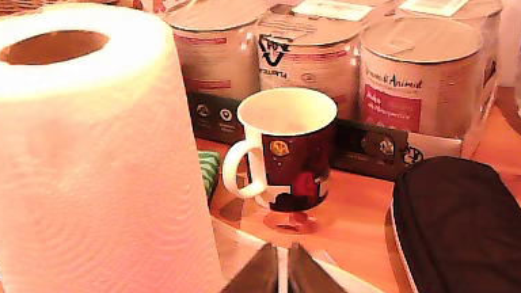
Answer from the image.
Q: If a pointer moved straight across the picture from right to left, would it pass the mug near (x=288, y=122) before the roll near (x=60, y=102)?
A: yes
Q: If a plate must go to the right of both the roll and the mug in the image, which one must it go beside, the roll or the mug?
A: the mug
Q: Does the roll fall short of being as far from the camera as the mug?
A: yes
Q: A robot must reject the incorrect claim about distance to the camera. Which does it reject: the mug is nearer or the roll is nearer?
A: the mug is nearer
